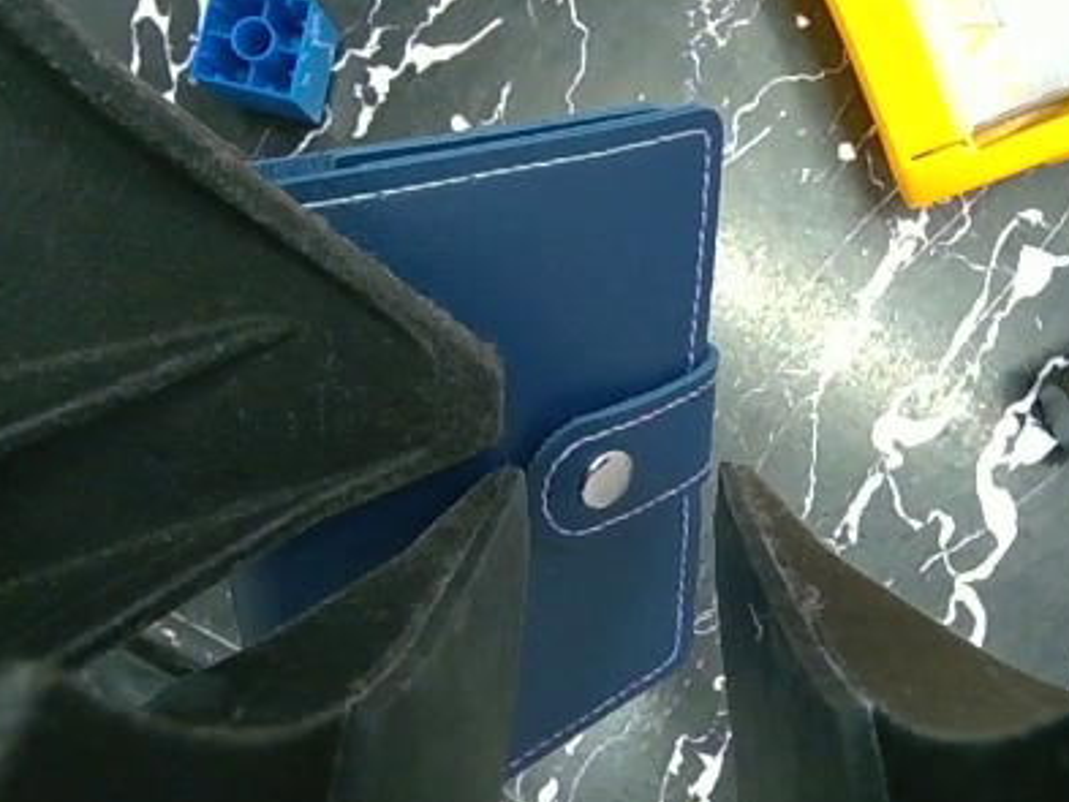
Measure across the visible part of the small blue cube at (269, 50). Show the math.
Real size ≈ 4.3 cm
Endpoints: (199, 33), (334, 66)
Size in pixels = √((334 − 199)² + (66 − 33)²) = 139 px
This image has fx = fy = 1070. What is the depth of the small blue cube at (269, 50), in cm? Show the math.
Distance from the camera = focal length × real size / size in pixels = 1070 × 4.3 / 139 = 33.1 cm
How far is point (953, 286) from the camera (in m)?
0.382
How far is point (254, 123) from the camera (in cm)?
36.6
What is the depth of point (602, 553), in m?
0.166
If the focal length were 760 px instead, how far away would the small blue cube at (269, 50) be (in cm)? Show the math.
Distance from the camera = focal length × real size / size in pixels = 760 × 4.3 / 139 = 23.5 cm
